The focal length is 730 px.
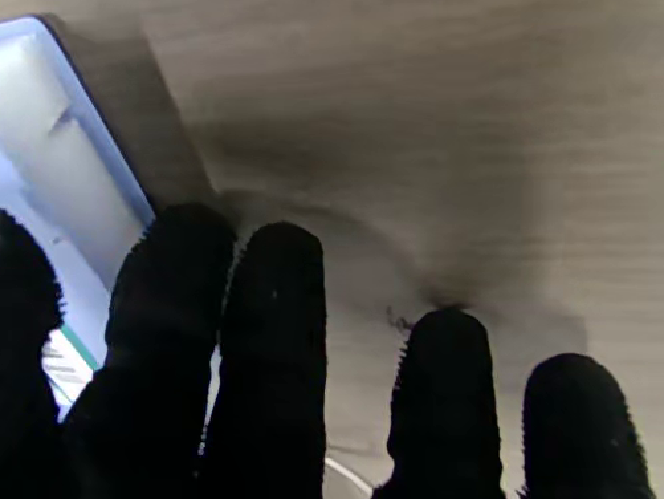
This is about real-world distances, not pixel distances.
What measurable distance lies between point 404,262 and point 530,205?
2.8 cm

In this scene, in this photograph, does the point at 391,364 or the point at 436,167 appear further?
the point at 391,364

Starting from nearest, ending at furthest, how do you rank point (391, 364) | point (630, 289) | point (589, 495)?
point (589, 495)
point (630, 289)
point (391, 364)

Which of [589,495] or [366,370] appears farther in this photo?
[366,370]

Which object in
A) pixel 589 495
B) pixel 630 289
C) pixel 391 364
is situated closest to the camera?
pixel 589 495

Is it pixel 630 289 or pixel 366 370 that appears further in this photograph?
pixel 366 370

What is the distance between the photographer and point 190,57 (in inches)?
4.93

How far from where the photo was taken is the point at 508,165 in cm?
12.6

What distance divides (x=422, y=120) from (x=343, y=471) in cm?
12.4

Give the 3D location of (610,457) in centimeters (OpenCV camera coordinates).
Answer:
(4.3, 3.2, 11.9)

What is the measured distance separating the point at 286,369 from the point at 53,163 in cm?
5.4

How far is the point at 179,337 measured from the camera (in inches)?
4.51

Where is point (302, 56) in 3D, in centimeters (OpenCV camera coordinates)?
(-0.5, -3.2, 12.0)

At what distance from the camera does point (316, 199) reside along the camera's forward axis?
0.142 m

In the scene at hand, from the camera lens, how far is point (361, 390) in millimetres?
183

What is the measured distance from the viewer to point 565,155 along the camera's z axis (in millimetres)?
122

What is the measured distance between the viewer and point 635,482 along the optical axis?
0.387 feet

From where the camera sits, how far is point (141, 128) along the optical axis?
138mm

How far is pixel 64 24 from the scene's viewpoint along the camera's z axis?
126mm

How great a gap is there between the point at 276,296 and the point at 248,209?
0.097 ft

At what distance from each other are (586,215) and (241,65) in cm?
6.4

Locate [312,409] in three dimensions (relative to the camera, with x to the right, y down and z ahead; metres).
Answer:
(-0.004, 0.026, 0.121)
